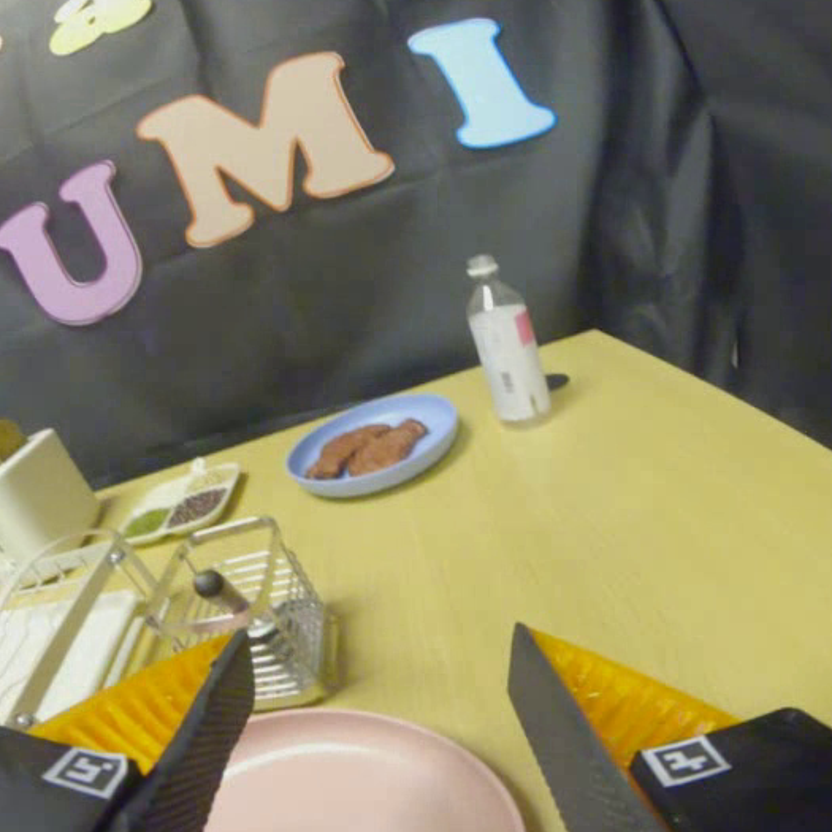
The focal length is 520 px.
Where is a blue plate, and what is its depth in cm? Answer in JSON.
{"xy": [419, 406], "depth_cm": 65.8}
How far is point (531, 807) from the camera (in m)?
0.187
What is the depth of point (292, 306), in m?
0.845
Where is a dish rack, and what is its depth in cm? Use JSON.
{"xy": [292, 607], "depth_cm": 30.3}
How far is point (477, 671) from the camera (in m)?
0.290
